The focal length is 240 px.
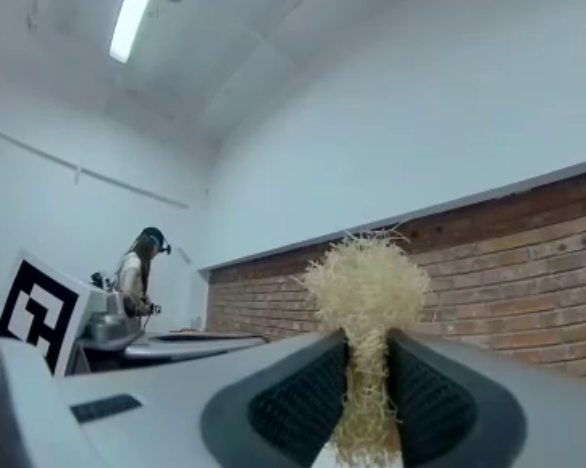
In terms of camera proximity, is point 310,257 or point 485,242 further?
point 310,257

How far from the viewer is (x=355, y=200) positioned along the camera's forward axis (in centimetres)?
117.3

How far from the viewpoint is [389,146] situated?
1078 millimetres

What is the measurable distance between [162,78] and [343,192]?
8.800ft

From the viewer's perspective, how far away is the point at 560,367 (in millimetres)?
437

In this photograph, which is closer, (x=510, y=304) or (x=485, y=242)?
(x=510, y=304)

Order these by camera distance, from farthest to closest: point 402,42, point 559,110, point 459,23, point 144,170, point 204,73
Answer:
point 144,170 > point 204,73 > point 402,42 > point 459,23 > point 559,110

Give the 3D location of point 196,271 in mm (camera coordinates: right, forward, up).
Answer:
(-1113, 2857, -435)

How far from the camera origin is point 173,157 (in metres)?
3.01

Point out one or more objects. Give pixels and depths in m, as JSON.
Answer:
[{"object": "scrubber", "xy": [365, 281], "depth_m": 0.098}]

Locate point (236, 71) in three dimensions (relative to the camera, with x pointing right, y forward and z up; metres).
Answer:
(-0.672, 2.297, 1.650)

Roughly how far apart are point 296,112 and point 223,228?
4.221 ft

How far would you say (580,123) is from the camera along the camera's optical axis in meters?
0.40

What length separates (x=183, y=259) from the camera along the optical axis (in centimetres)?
283.6

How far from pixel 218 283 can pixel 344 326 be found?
8.913 feet

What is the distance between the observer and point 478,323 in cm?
70.4

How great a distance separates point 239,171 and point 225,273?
3.395ft

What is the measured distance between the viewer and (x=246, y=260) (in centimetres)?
210.7
